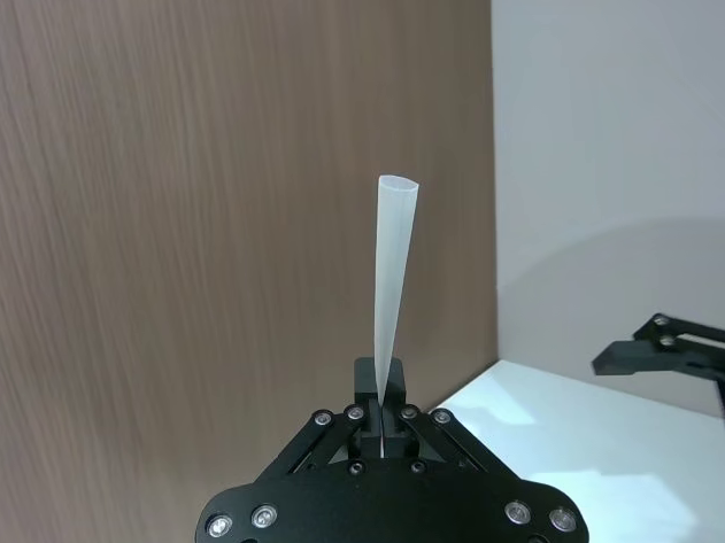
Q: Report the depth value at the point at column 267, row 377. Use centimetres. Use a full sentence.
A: The estimated depth of the point at column 267, row 377 from the camera is 44.4 centimetres.
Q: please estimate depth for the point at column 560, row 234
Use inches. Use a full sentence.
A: The camera is separated from the point at column 560, row 234 by 25.6 inches.
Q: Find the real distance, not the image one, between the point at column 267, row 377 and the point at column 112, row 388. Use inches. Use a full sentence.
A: The Euclidean distance from the point at column 267, row 377 to the point at column 112, row 388 measures 5.6 inches.
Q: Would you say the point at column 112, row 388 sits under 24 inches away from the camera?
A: Yes.
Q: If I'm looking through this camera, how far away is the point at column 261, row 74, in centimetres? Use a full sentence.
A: From where the picture was taken, the point at column 261, row 74 is about 39.6 centimetres away.
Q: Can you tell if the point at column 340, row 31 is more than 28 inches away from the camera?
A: No.
